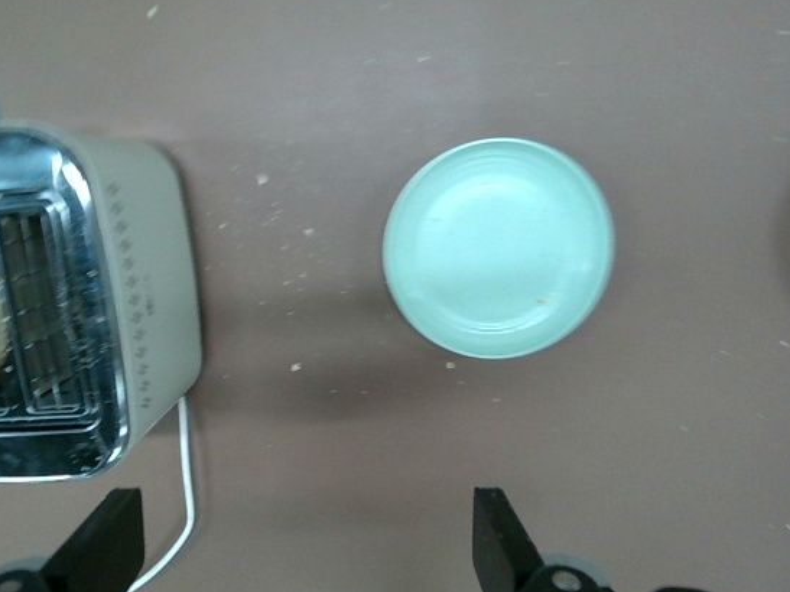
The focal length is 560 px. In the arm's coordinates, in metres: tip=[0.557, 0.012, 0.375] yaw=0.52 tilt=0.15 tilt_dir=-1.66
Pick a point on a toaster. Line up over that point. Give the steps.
Toaster: at (75, 217)
Going straight down, the gripper lands at: (369, 268)
Error right in the image: about -0.179 m
Error up in the image: about 0.067 m
Image right, in the arm's axes = (cos(yaw), sin(yaw)) = (cos(0.52), sin(0.52)) = (0.868, 0.497)
Image up, in the arm's axes = (-sin(yaw), cos(yaw)) = (-0.497, 0.868)
Move = error right * image right + error up * image up = -0.179 * (0.868, 0.497) + 0.067 * (-0.497, 0.868) = (-0.189, -0.031) m
Target = tip + move = (0.557, 0.012) + (-0.189, -0.031) = (0.368, -0.019) m
Distance to move = sqrt((-0.189)^2 + (-0.031)^2) = 0.192 m
Lined up before moving (within 0.02 m)? 0.192 >= 0.02, so no
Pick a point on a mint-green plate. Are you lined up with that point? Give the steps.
Mint-green plate: at (500, 241)
Going straight down, the gripper lands at: (369, 268)
Error right in the image: about 0.122 m
Error up in the image: about 0.026 m
Image right, in the arm's axes = (cos(yaw), sin(yaw)) = (cos(0.52), sin(0.52)) = (0.868, 0.497)
Image up, in the arm's axes = (-sin(yaw), cos(yaw)) = (-0.497, 0.868)
Move = error right * image right + error up * image up = 0.122 * (0.868, 0.497) + 0.026 * (-0.497, 0.868) = (0.093, 0.083) m
Target = tip + move = (0.557, 0.012) + (0.093, 0.083) = (0.650, 0.095) m
Distance to move = sqrt(0.093^2 + 0.083^2) = 0.125 m
Lined up (within 0.02 m)? 0.125 >= 0.02, so no
